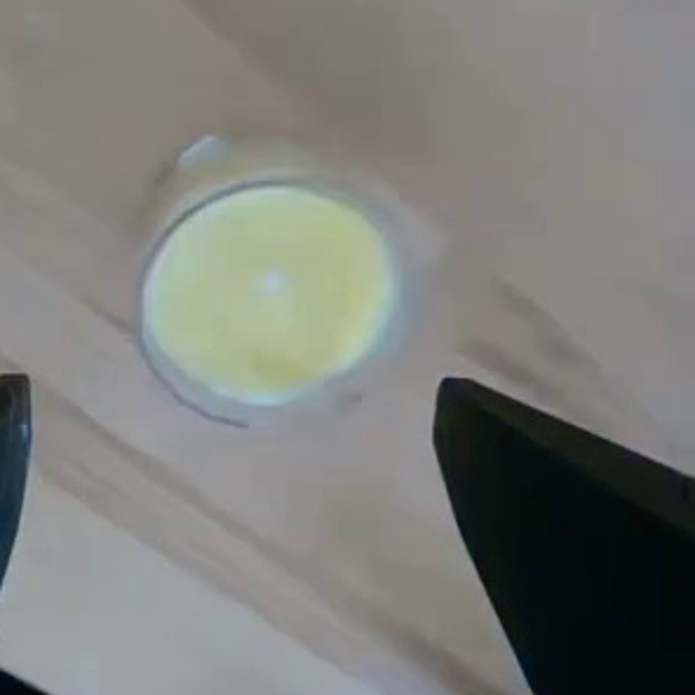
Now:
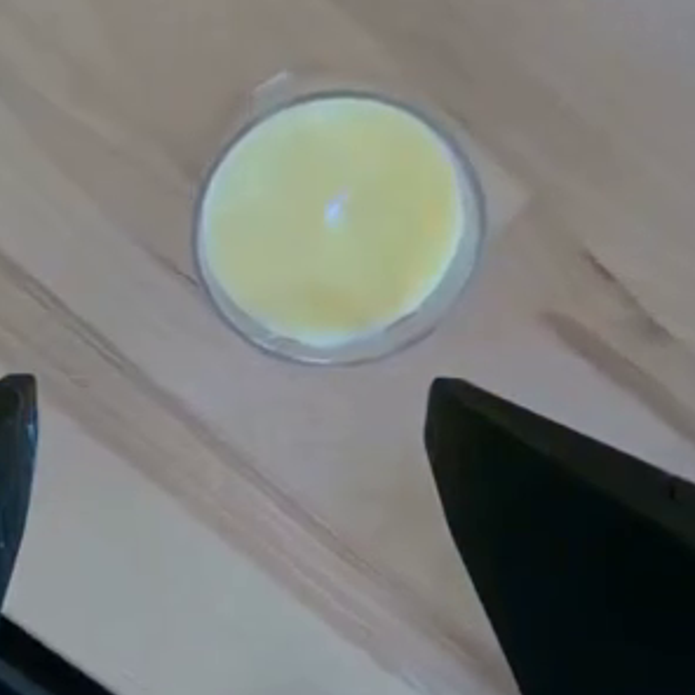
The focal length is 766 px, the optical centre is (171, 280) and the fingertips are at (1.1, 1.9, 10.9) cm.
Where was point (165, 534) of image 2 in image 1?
[116, 562]
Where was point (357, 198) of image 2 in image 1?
[292, 275]
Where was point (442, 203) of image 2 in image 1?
[372, 277]
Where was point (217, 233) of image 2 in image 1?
[161, 307]
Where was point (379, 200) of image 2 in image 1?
[311, 276]
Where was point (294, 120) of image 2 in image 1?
[230, 208]
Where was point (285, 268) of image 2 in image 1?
[225, 342]
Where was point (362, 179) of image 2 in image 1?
[295, 259]
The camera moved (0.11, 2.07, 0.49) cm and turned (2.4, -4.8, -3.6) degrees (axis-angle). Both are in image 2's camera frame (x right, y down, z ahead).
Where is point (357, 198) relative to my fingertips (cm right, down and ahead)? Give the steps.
In image 1: (292, 275)
Lens distortion: small
Without the rotation = (292, 275) rotated by (-2.4, 4.8, 3.6) degrees = (358, 317)
Shift in y = 317 - 198 = 119 px
Pixels from centre = 317 - 280 = 37 px
Depth = (focal length * move down - pixels from centre * move ahead) / shift = (766 * 2.07 - 37 * 0.49) / 119 = (1585.62 - 18.13) / 119 = 1567.49 / 119 = 13.2 cm
Right of the camera = (x - centre x) * depth / focal length = (357 - 171) * 13.2 / 766 = 3.2 cm
Down from the camera = (y - centre y) * depth / focal length = (198 - 280) * 13.2 / 766 = -1.4 cm
From the fingertips = (right, down, depth) - fingertips = (3.2, -1.4, 13.2) - (1.1, 1.9, 10.9) = (2.1, -3.3, 2.3) cm
Between the fingers? no
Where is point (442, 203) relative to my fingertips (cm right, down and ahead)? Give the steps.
In image 1: (372, 277)
Lens distortion: small
Without the rotation = (372, 277) rotated by (-2.4, 4.8, 3.6) degrees = (441, 324)
Shift in y = 324 - 203 = 121 px
Pixels from centre = 324 - 280 = 44 px
Depth = (focal length * move down - pixels from centre * move ahead) / shift = (766 * 2.07 - 44 * 0.49) / 121 = (1585.62 - 21.56) / 121 = 1564.06 / 121 = 12.9 cm
Right of the camera = (x - centre x) * depth / focal length = (442 - 171) * 12.9 / 766 = 4.6 cm
Down from the camera = (y - centre y) * depth / focal length = (203 - 280) * 12.9 / 766 = -1.3 cm
From the fingertips = (right, down, depth) - fingertips = (4.6, -1.3, 12.9) - (1.1, 1.9, 10.9) = (3.5, -3.2, 2.0) cm
Between the fingers? no
